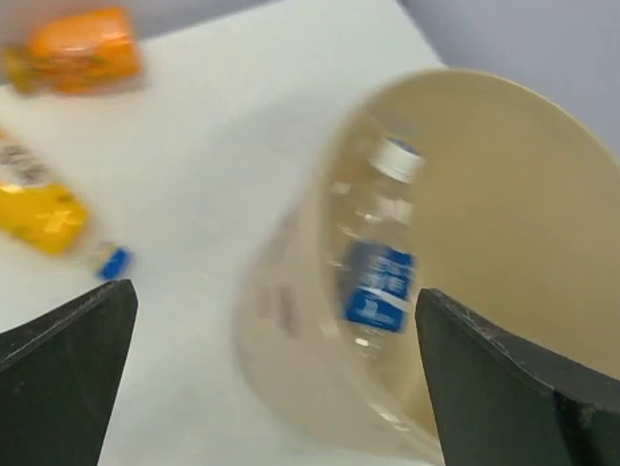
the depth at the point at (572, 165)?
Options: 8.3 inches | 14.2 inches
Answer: 14.2 inches
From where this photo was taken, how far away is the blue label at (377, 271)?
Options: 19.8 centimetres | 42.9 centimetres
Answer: 42.9 centimetres
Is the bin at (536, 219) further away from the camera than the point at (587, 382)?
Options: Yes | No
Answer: Yes
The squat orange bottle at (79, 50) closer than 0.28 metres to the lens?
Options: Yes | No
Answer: No
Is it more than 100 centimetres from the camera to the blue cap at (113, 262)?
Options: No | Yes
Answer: No
